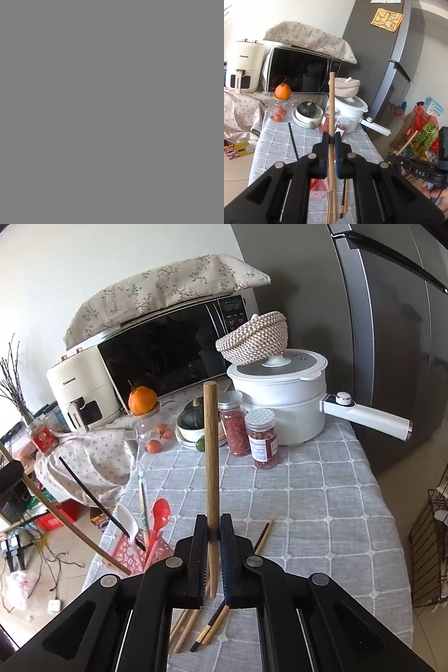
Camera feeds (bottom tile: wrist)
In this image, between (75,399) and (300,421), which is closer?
(300,421)

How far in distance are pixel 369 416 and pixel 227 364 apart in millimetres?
440

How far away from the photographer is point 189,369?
611 millimetres

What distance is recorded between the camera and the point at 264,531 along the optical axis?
333mm

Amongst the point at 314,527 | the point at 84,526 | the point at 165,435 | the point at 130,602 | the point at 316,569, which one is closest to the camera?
the point at 130,602

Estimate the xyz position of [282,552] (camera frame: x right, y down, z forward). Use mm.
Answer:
(94, 162, 297)

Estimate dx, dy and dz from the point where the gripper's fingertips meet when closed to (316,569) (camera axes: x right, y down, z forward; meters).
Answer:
(0.146, 0.129, 0.132)

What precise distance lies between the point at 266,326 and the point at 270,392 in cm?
14.0

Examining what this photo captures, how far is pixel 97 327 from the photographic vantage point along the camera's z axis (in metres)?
0.415

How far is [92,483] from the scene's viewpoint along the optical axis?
2.234 feet

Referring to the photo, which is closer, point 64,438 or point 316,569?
point 316,569

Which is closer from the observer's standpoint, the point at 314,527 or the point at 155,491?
the point at 314,527

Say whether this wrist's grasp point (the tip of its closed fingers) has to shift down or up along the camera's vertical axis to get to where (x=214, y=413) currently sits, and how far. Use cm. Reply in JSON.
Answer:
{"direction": "up", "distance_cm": 6.3}

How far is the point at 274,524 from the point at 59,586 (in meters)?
0.987

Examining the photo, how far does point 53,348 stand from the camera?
24.87 inches

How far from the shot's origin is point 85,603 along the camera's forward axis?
45mm

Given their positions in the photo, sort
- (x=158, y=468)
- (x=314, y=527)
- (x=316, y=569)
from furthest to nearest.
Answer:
(x=158, y=468) → (x=314, y=527) → (x=316, y=569)

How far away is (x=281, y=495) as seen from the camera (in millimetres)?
386

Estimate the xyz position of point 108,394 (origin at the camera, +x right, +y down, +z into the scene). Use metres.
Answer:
(-0.396, -0.194, 0.645)

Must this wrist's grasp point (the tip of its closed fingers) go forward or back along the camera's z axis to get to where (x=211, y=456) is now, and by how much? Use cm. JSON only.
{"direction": "back", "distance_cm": 2.3}

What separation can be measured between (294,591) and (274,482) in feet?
1.184

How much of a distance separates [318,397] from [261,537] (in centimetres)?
30.1

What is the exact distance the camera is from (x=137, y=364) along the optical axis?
1.793 feet

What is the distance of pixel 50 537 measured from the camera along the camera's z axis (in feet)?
2.681

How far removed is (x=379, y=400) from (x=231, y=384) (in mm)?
462

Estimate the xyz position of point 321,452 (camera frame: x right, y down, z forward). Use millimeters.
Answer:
(220, 6, 441)

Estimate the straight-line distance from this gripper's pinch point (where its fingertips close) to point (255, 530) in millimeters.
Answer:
242
